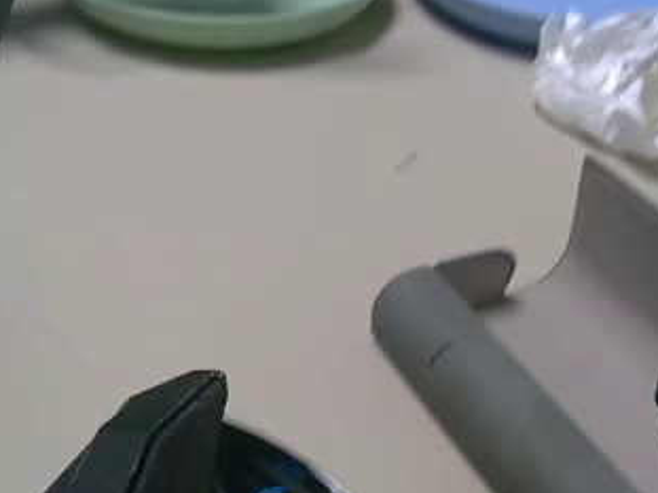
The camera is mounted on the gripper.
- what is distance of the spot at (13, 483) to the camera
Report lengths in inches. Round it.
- The camera is 9 inches from the spot at (13, 483).
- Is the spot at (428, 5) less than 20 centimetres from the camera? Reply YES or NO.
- NO
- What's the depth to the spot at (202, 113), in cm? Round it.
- 39 centimetres.
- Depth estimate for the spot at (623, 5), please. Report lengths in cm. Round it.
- 52 centimetres.
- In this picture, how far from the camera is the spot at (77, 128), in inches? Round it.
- Looks like 15 inches.
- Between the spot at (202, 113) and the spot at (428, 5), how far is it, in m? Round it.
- My estimate is 0.19 metres.
